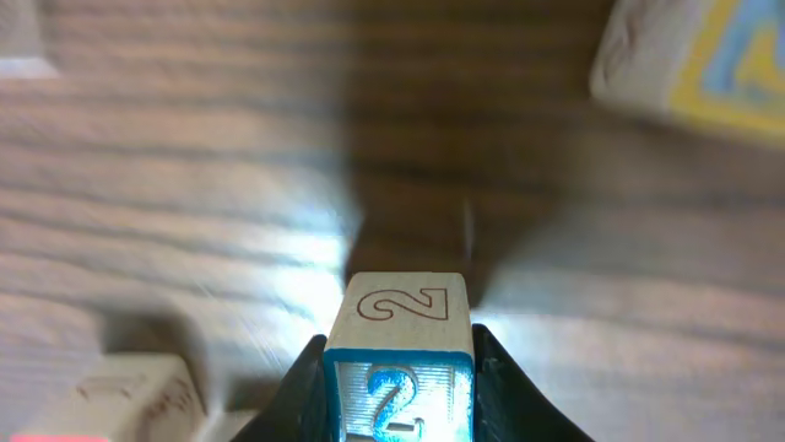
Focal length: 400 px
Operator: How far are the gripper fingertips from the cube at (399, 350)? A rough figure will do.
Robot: Approximately 22 mm
